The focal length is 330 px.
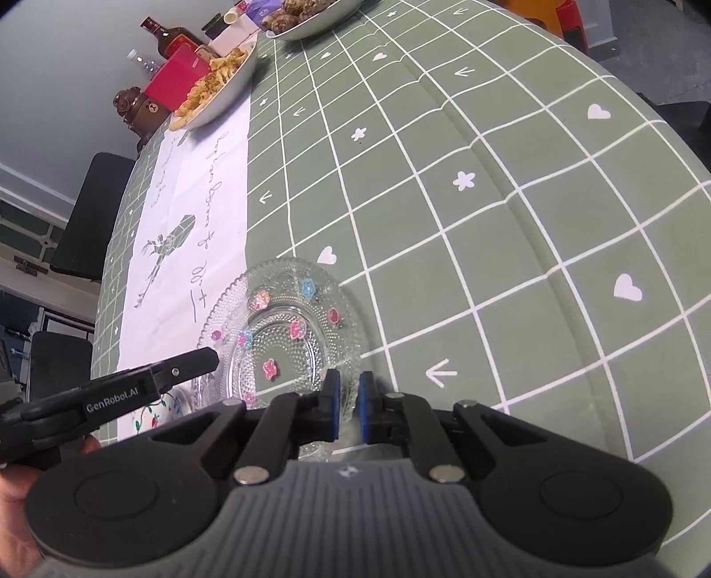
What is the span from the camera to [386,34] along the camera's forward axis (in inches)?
10.49

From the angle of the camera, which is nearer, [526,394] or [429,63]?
[526,394]

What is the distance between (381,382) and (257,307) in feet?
0.363

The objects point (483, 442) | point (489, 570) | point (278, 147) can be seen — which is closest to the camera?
point (489, 570)

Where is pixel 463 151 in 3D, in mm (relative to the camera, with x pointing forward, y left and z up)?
(178, -67, 89)

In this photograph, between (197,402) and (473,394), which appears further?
(197,402)

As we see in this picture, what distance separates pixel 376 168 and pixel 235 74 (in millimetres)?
313

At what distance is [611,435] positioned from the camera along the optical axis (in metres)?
0.097

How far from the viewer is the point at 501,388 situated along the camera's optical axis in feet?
0.434

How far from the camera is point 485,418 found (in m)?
0.078

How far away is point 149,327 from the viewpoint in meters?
0.335

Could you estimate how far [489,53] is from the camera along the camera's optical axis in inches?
7.32

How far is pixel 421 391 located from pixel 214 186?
0.319 m

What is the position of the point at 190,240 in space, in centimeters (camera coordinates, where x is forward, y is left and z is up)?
(33.7, 17.8, 6.6)

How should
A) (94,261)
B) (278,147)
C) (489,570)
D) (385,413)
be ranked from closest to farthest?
(489,570), (385,413), (278,147), (94,261)

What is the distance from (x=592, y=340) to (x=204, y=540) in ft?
0.487

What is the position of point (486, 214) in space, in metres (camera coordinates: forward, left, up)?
(0.159, -0.071, 0.045)

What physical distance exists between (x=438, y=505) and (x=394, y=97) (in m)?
0.265

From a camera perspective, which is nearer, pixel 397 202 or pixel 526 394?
pixel 526 394

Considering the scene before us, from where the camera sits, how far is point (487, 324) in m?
0.145

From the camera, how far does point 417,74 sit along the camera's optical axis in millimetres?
222

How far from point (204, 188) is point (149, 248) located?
138mm

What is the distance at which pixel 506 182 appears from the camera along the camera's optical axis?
157 mm
